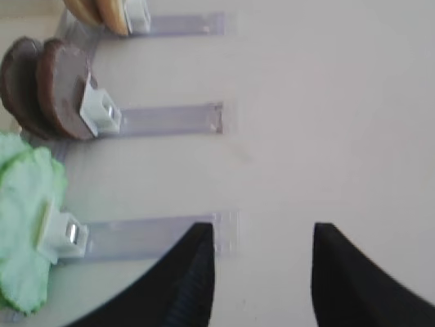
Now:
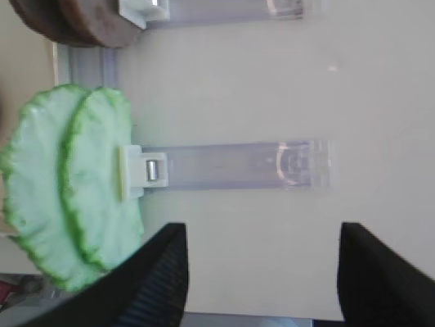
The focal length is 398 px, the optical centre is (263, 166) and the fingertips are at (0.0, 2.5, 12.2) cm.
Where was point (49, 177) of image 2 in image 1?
out of view
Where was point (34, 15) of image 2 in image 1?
[14, 98]
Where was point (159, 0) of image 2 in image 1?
[113, 115]
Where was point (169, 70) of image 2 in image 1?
[109, 167]
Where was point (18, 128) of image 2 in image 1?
out of view
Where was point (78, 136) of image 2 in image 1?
[19, 162]
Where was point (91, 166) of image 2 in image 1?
[20, 193]
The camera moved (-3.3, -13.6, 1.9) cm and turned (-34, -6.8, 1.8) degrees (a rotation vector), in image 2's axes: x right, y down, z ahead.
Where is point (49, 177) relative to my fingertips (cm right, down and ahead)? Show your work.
Same point in image 1: out of view, so can't triangulate
Depth by eye ≈ 20.2 cm
Right of the camera = (x - centre x) × depth / focal length = (49 - 263) × 20.2 / 398 = -10.9 cm
Down from the camera = (y - centre y) × depth / focal length = (177 - 166) × 20.2 / 398 = 0.6 cm
From the fingertips = (right, down, depth) - fingertips = (-10.9, 0.6, 20.2) - (0.0, 2.5, 12.2) = (-10.9, -1.9, 8.0) cm
Between the fingers? no
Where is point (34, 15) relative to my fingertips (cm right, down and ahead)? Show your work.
Same point in image 1: (14, 98)
Lens distortion: small
With the camera's turn undone = (14, 98) rotated by (34, 6.8, -1.8) degrees = (1, -183)
Disparity in y = -183 - 15 = -198 px
Pixels from centre = -183 - 166 = -349 px
Depth = (focal length × move down - pixels from centre × move ahead) / disparity = (398 × (-13.6) - (-349) × 1.9) / (-198) = (-5412.8 - (-663.1)) / (-198) = -4749.7 / (-198) = 24.0 cm
Right of the camera ≈ -13.7 cm
Down from the camera ≈ -9.0 cm
From the fingertips = (right, down, depth) - fingertips = (-13.7, -9.0, 24.0) - (0.0, 2.5, 12.2) = (-13.7, -11.5, 11.8) cm
Between the fingers? no
